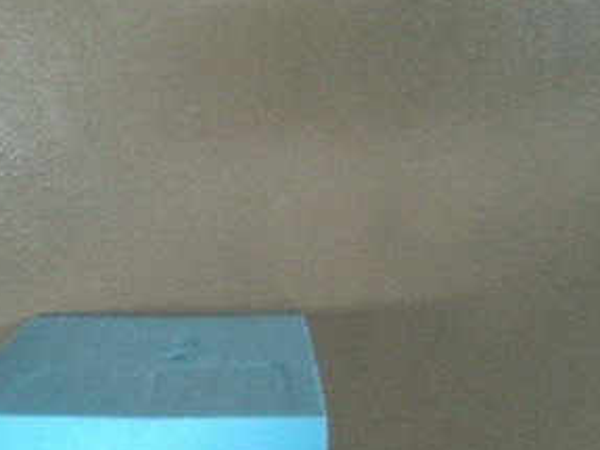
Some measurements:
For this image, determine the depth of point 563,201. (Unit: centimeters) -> Approx. 17.9cm.
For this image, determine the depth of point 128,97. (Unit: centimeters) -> Approx. 17.0cm.
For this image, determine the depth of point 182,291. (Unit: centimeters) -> Approx. 17.8cm.
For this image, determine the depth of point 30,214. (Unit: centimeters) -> Approx. 17.3cm.
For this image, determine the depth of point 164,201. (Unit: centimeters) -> Approx. 17.5cm.
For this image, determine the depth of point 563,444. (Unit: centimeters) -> Approx. 18.9cm.
